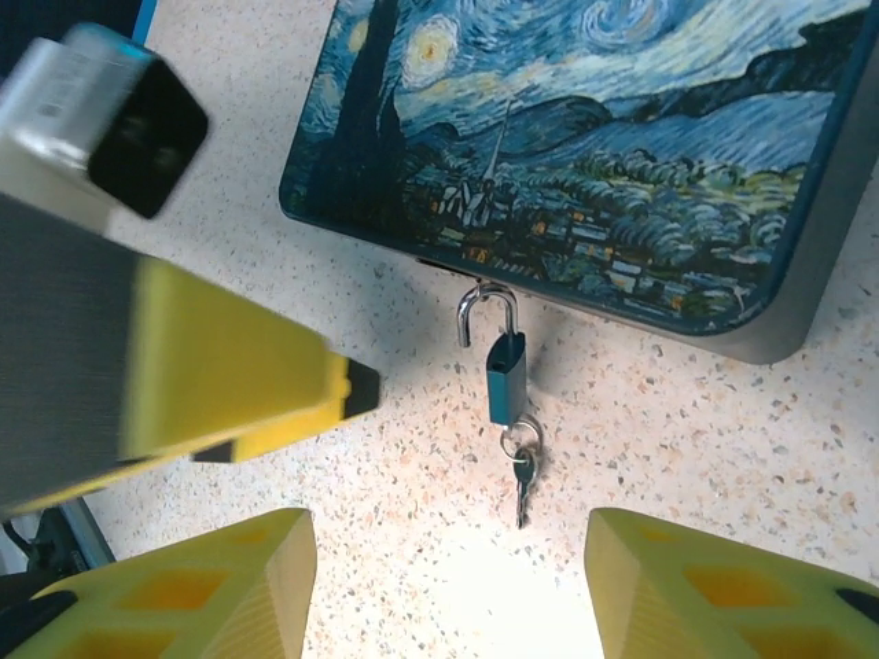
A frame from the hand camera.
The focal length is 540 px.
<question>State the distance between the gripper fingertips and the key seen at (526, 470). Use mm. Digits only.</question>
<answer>115</answer>
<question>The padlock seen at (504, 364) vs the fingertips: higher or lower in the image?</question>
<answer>higher</answer>
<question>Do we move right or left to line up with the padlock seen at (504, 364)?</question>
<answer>right</answer>
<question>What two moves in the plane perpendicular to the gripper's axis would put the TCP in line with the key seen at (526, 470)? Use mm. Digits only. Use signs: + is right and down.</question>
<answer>[30, 63]</answer>
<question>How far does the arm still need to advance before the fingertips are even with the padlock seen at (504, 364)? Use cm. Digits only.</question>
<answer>9.0</answer>
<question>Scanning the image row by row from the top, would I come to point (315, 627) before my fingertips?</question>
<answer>no</answer>
